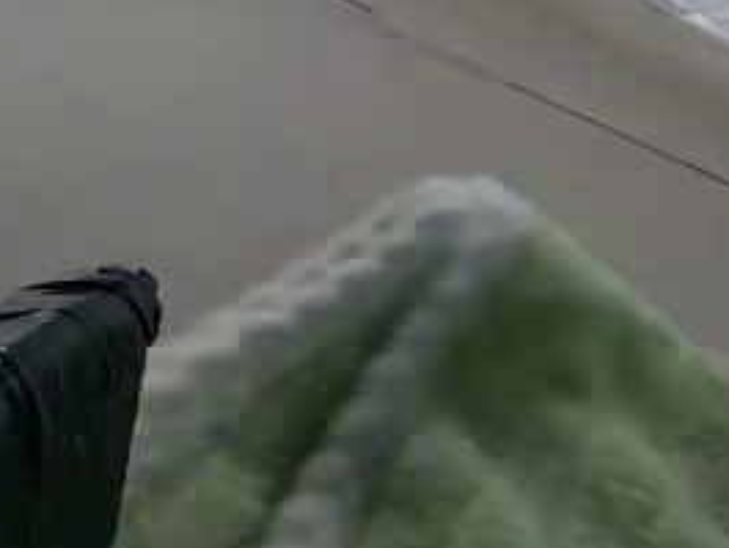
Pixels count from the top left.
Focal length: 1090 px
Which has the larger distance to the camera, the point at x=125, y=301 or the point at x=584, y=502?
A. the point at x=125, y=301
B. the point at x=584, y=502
B. the point at x=584, y=502
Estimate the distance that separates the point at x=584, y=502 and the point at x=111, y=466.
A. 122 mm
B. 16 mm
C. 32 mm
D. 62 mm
D. 62 mm
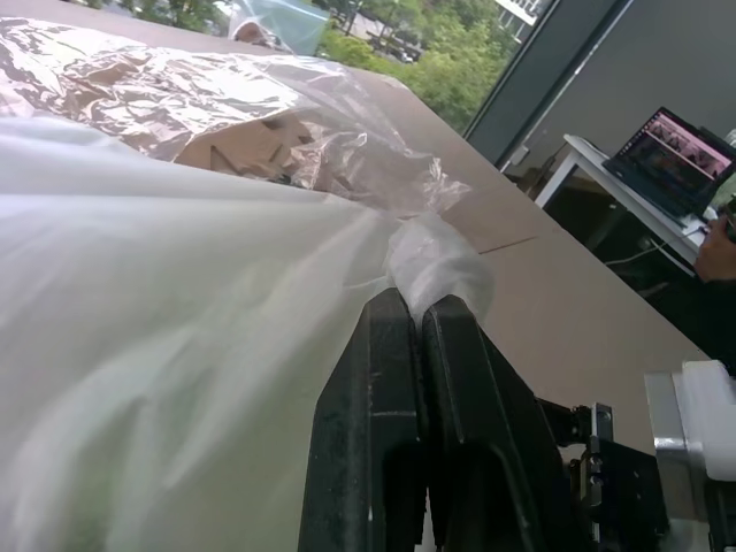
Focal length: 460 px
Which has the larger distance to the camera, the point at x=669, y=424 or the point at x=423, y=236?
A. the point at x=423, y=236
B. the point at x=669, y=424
B. the point at x=669, y=424
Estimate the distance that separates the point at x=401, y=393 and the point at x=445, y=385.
6 mm
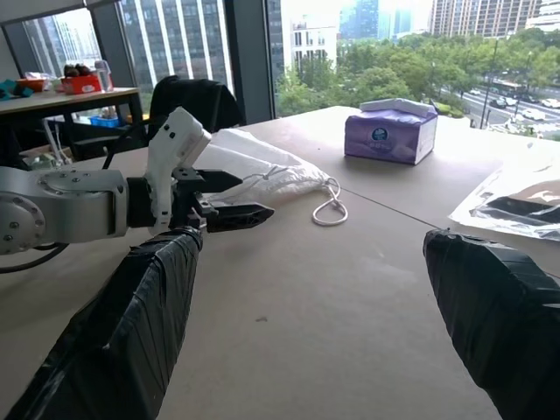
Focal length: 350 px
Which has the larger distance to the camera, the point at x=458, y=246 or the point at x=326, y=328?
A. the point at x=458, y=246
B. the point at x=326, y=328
B. the point at x=326, y=328
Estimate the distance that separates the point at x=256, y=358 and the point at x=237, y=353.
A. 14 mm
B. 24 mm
A. 14 mm
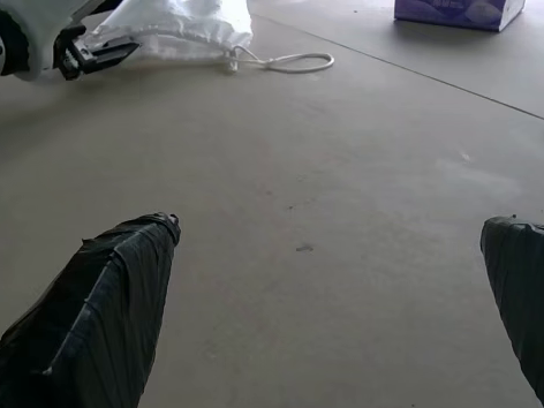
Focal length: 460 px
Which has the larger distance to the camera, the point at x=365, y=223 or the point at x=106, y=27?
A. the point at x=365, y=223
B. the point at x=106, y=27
B. the point at x=106, y=27
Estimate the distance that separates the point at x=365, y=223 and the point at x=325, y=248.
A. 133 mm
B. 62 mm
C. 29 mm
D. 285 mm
C. 29 mm
